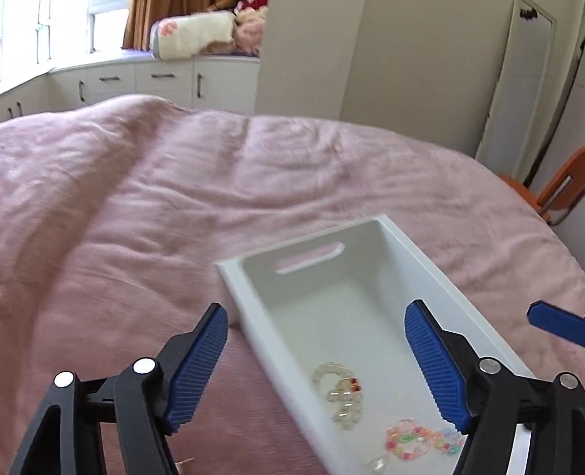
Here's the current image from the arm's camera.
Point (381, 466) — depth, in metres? 0.204
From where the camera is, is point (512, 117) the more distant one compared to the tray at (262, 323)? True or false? True
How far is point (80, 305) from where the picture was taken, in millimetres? 252
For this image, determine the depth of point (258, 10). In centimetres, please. 125.2
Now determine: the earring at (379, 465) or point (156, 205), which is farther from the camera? point (156, 205)
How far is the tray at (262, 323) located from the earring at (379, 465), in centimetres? 17.6
